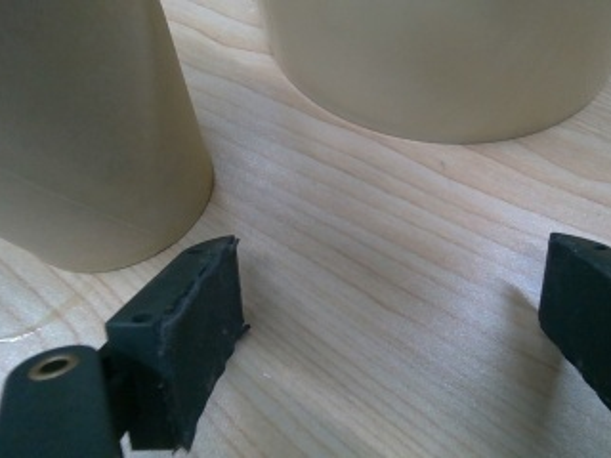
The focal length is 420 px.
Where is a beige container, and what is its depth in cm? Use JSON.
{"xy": [459, 65], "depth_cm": 10.6}
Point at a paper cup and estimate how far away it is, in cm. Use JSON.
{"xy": [67, 134], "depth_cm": 7.0}
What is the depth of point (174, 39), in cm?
15.7
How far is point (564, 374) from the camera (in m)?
0.096
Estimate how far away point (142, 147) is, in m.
0.086
